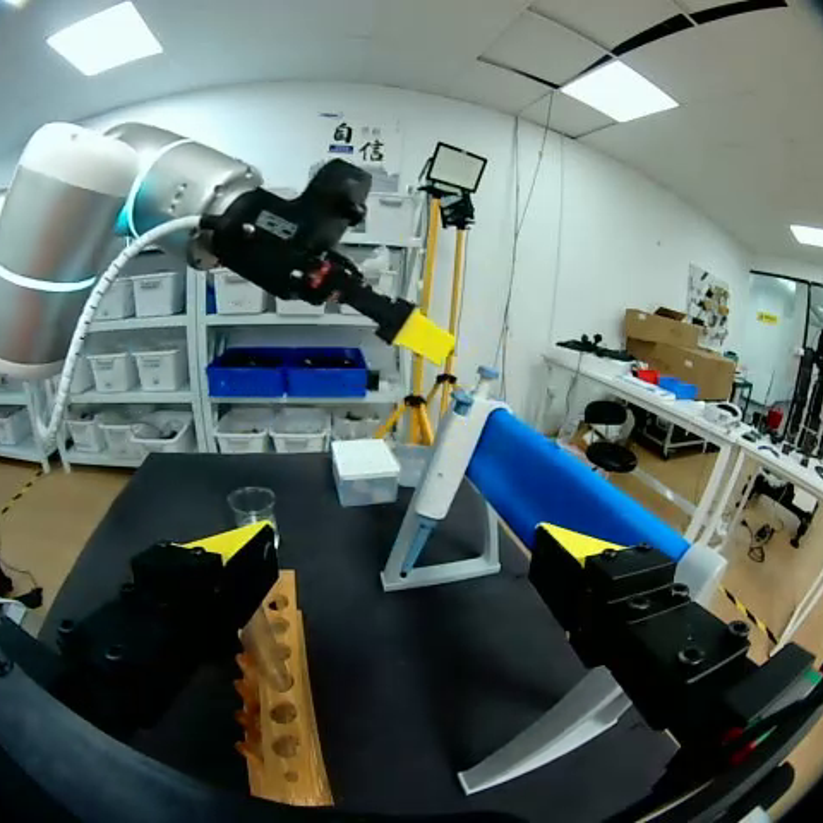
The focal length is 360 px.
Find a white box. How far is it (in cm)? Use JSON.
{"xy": [362, 463], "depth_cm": 61.4}
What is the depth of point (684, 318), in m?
2.973
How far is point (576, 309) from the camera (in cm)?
273.6
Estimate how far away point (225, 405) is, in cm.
203.8
